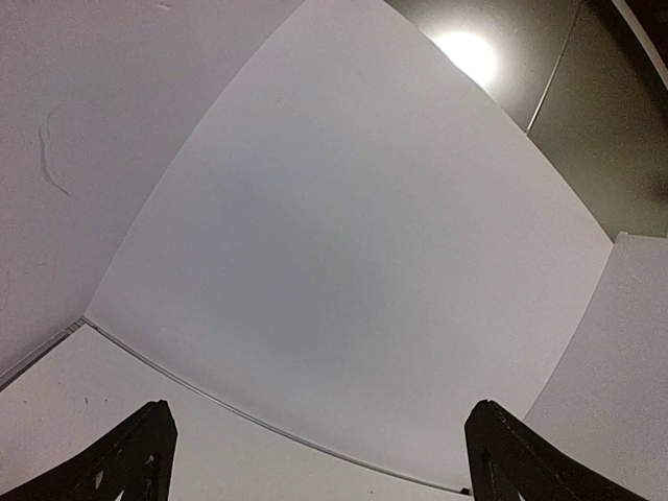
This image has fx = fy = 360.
The camera sees the round lamp located at column 467, row 54 at a depth of 1.130 m.
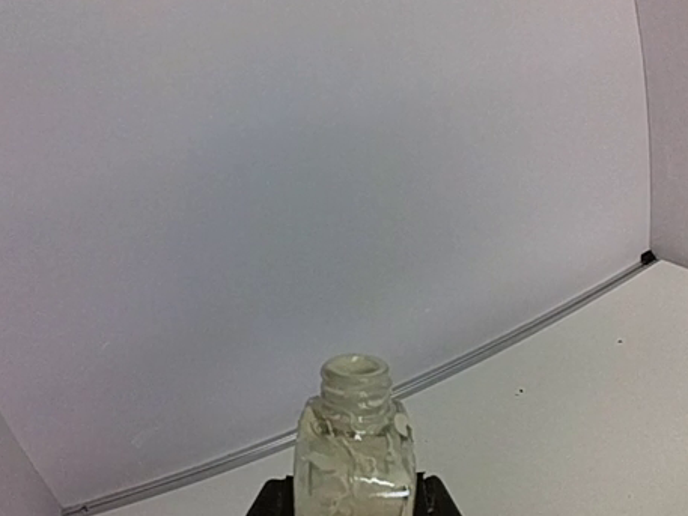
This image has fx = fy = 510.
The camera sees the spot at column 315, row 5 at a depth of 0.560 m.
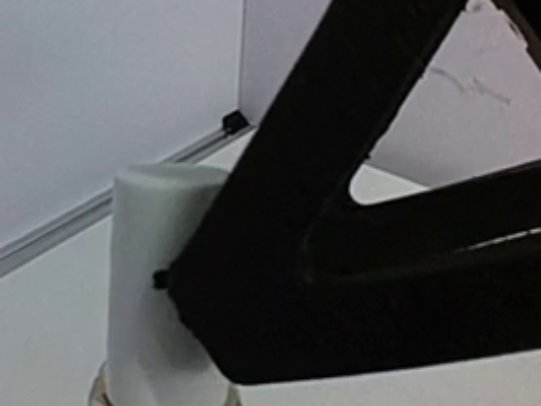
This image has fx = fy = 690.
The camera sees the spot at column 256, row 244 at a depth of 0.070 m.
